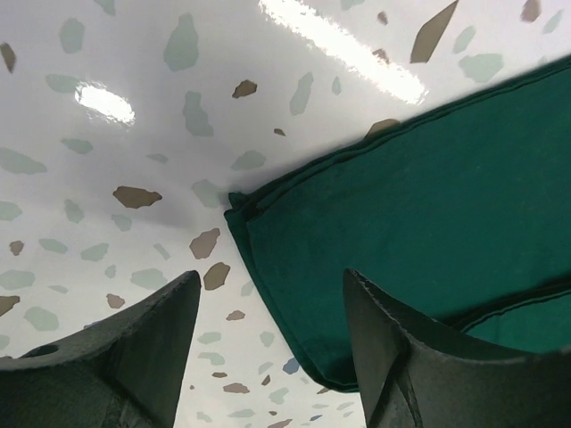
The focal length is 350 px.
Measure the straight-line distance from pixel (182, 330) to pixel (341, 306). Give it in metres.
~0.122 metres
Pixel (341, 306) is less than 0.4 metres from camera, true?
yes
In this picture, how far from the camera is pixel (182, 330) (metres)?
~0.122 metres
Does pixel (29, 168) lie beyond 0.1 metres of the camera?
yes
How far from the camera would you say pixel (262, 395) is (metres)?
~0.259 metres
Of the two, pixel (79, 280) and pixel (470, 314), which one is farther back?
pixel (470, 314)
